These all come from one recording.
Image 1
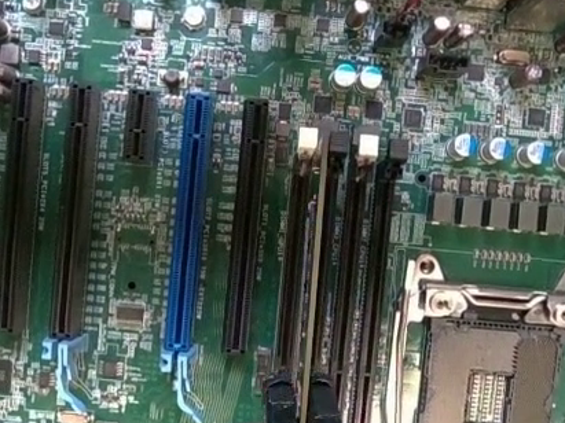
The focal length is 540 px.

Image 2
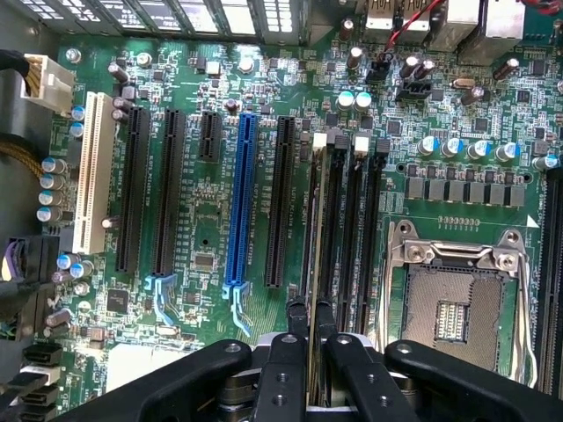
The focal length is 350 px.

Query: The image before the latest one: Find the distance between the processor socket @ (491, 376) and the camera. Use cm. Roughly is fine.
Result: 20
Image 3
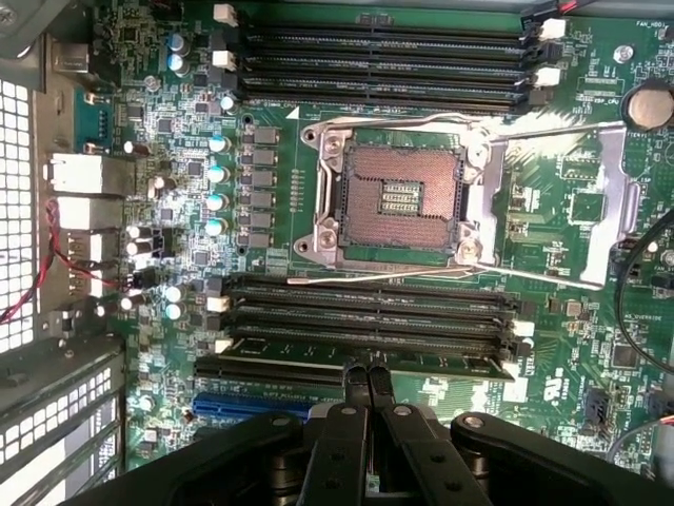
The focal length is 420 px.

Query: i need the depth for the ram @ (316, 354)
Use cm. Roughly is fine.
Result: 20
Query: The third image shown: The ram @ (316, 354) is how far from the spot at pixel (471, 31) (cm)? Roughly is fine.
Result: 17
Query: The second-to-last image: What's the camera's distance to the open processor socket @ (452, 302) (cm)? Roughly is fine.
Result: 18
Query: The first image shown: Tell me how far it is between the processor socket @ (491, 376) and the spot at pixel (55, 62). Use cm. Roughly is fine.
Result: 20
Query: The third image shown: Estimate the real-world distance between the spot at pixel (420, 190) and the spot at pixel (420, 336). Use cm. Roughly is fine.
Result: 7
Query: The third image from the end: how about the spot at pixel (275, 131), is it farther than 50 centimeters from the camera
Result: No.
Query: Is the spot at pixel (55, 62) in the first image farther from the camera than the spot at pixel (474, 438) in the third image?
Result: Yes.
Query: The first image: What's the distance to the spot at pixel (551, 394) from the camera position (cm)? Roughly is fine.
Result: 20
